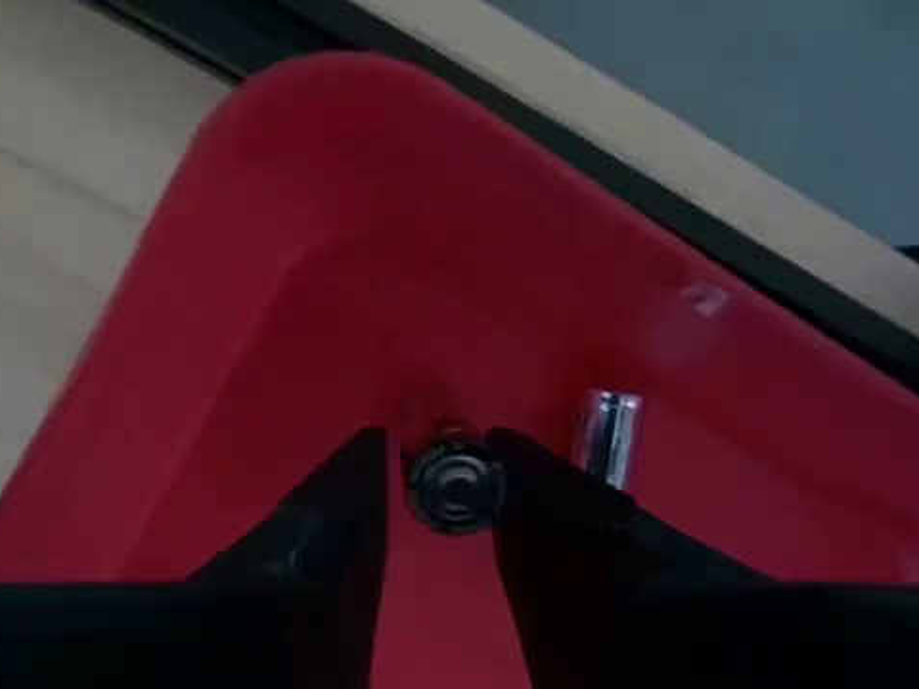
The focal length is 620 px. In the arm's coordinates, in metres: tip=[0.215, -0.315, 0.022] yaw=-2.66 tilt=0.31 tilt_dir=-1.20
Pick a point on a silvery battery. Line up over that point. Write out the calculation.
Silvery battery: pixel (605, 431)
Spot straight below the gripper: (435, 454)
Gap right in the picture ≈ 0.039 m
Gap up in the picture ≈ 0.000 m
Picture right, in the arm's axes = (cos(yaw), sin(yaw)) = (cos(-2.66), sin(-2.66)) = (-0.886, -0.463)
Picture up, in the arm's axes = (-sin(yaw), cos(yaw)) = (0.463, -0.886)
Move = gap right · picture right + gap up · picture up = 0.039 · (-0.886, -0.463) + 0.000 · (0.463, -0.886) = (-0.035, -0.018) m
Goal = tip + move = (0.215, -0.315) + (-0.035, -0.018) = (0.180, -0.333) m
Distance to move = √((-0.035)² + (-0.018)²) = 0.039 m
Already lined up (within 0.02 m)? 0.039 ≥ 0.02, so no
